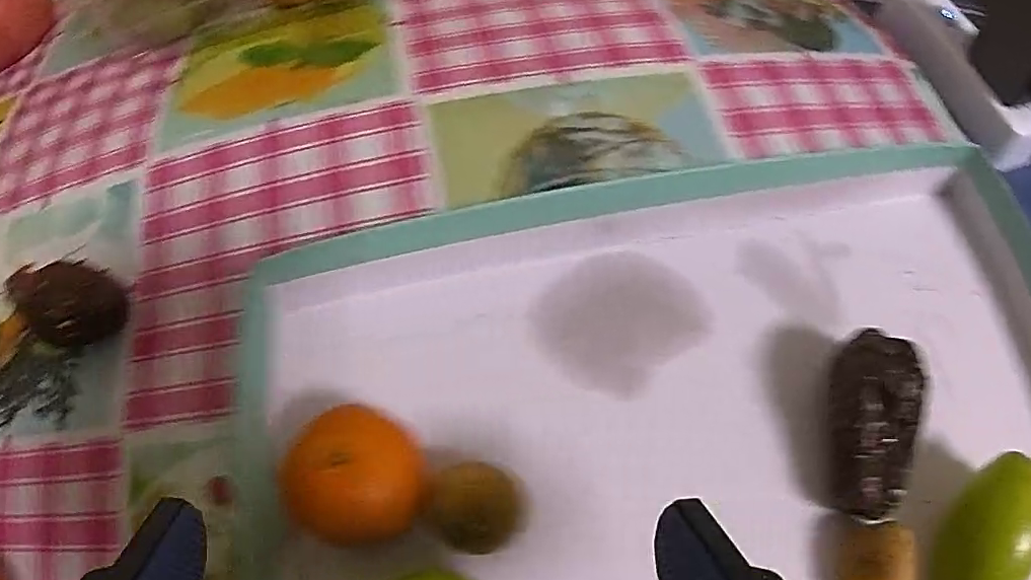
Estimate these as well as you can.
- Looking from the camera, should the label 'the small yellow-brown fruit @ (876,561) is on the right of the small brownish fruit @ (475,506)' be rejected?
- no
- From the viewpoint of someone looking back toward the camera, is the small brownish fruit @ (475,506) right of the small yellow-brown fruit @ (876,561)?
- yes
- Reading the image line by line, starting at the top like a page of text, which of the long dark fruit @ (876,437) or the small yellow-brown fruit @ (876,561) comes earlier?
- the long dark fruit
